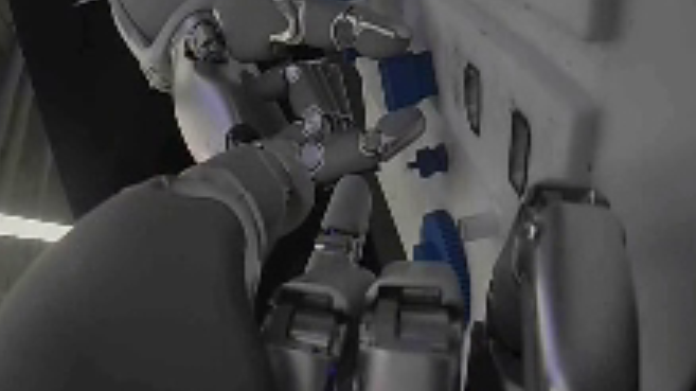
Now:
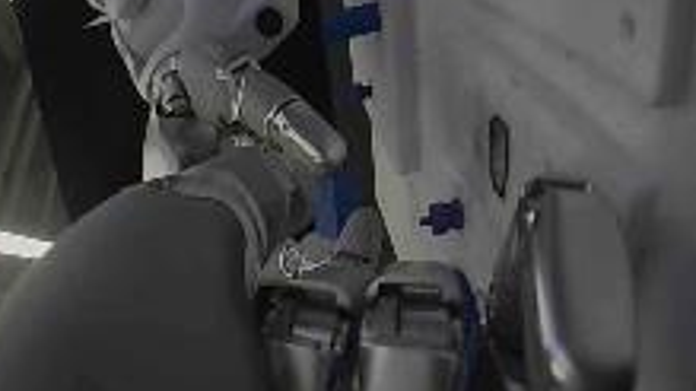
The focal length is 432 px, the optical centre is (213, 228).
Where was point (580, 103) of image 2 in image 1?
[536, 47]
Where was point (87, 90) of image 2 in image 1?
[80, 67]
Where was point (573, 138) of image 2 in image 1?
[530, 75]
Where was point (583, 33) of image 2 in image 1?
out of view
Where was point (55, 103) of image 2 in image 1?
[49, 82]
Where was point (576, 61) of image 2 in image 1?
[533, 13]
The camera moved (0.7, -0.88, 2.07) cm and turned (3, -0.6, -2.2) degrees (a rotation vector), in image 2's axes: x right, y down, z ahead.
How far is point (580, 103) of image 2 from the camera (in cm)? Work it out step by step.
Match in image 1: (536, 47)
Lens distortion: too large to triangulate
Depth by eye ~ 8.4 cm
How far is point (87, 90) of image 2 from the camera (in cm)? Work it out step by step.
Match in image 1: (80, 67)
Lens distortion: too large to triangulate
Depth by eye ~ 165.5 cm
